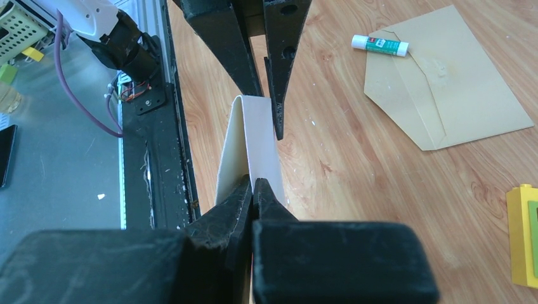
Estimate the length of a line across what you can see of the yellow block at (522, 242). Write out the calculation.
Real size ≈ 9.8 cm
Edges: (522, 184), (522, 284)
Size in pixels = 284 - 184 = 100 px
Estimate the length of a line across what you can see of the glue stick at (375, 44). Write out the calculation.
Real size ≈ 8.1 cm
Edges: (352, 41), (407, 49)
Size in pixels = √((407 - 352)² + (49 - 41)²) = 56 px
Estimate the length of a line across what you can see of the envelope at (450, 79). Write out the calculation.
Real size ≈ 15.6 cm
Edges: (392, 119), (487, 55)
Size in pixels = √((487 - 392)² + (119 - 55)²) = 115 px
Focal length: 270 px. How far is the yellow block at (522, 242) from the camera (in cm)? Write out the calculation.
Depth = focal length × real size / size in pixels = 270 × 9.8 / 100 = 26.5 cm
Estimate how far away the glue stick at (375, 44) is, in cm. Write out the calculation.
Depth = focal length × real size / size in pixels = 270 × 8.1 / 56 = 39.1 cm
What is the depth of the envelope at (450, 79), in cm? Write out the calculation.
Depth = focal length × real size / size in pixels = 270 × 15.6 / 115 = 36.6 cm
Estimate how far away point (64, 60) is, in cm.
70.9
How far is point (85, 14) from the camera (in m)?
0.403
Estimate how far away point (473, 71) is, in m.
0.369
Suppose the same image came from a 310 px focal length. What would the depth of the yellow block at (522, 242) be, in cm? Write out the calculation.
Depth = focal length × real size / size in pixels = 310 × 9.8 / 100 = 30.4 cm
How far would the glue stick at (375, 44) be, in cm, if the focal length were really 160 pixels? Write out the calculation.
Depth = focal length × real size / size in pixels = 160 × 8.1 / 56 = 23.1 cm
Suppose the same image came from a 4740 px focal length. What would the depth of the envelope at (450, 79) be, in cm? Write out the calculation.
Depth = focal length × real size / size in pixels = 4740 × 15.6 / 115 = 643.0 cm
